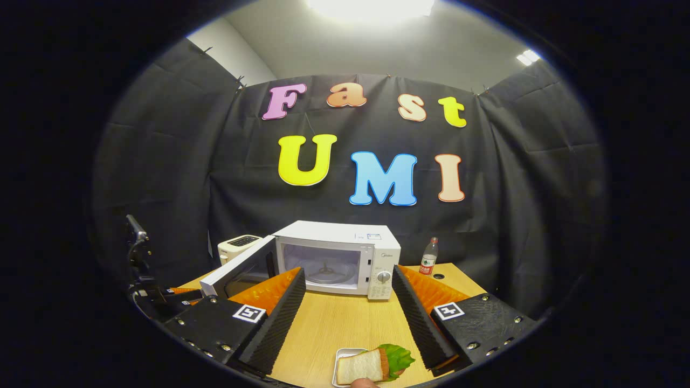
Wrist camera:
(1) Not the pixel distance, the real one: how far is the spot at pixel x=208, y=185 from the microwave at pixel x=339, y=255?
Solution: 101 cm
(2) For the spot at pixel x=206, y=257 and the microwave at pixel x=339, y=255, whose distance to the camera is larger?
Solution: the spot at pixel x=206, y=257
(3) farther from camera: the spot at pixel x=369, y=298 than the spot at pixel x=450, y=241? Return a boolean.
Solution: false
